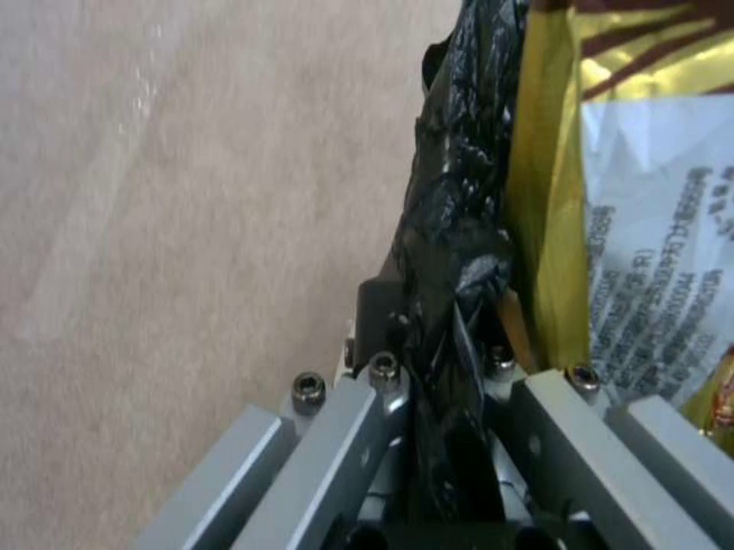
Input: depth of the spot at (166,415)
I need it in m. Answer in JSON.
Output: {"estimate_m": 0.374}
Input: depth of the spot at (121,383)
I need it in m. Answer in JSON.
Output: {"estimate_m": 0.380}
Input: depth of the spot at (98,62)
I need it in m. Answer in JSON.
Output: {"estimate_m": 0.505}
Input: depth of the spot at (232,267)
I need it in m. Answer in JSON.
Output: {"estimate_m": 0.417}
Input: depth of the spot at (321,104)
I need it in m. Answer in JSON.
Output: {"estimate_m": 0.491}
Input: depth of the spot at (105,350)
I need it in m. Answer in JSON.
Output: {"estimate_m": 0.389}
